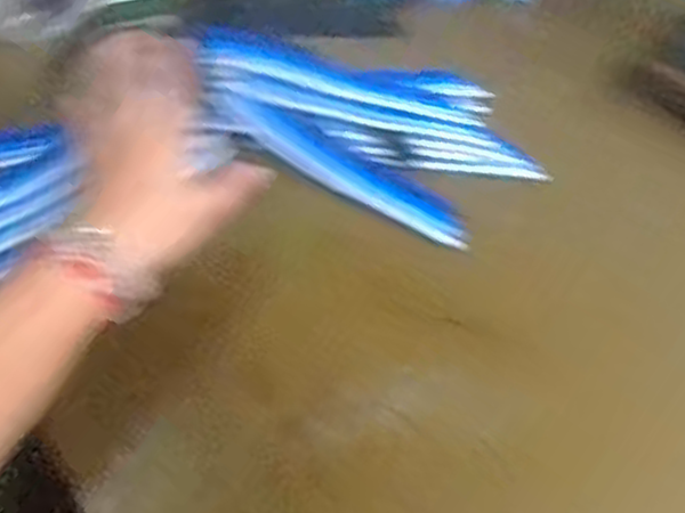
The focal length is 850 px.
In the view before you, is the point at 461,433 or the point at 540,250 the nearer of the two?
the point at 461,433

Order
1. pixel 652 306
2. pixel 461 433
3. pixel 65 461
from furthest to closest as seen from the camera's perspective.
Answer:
pixel 652 306, pixel 461 433, pixel 65 461

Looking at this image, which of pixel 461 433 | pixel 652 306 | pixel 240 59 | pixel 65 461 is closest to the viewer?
pixel 65 461

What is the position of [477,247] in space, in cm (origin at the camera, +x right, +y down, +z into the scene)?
(9.7, -0.8, 65.9)

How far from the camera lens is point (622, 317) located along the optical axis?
61.8 cm

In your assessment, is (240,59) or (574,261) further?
(574,261)

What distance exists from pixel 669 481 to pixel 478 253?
0.207 meters

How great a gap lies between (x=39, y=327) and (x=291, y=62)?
262 mm

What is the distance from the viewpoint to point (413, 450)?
0.477 m

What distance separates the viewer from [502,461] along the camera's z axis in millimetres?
490

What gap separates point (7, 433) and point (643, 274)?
1.407ft

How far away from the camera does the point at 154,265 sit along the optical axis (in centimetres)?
46.7

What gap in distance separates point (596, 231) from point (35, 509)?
1.370 feet

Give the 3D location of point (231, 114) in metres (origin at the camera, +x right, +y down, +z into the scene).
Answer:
(-0.074, -0.094, 0.556)

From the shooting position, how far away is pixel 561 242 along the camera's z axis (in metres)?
0.645

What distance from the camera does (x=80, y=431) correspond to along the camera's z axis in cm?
43.0

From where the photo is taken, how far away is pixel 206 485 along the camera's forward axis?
0.444 metres

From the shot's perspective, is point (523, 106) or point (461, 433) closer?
point (461, 433)

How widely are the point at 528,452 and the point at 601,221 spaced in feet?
0.669

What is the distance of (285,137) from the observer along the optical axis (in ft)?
1.862

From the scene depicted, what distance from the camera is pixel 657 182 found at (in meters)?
0.622

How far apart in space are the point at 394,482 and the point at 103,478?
0.488 ft

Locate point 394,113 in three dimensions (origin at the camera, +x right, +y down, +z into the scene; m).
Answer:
(0.034, -0.098, 0.585)
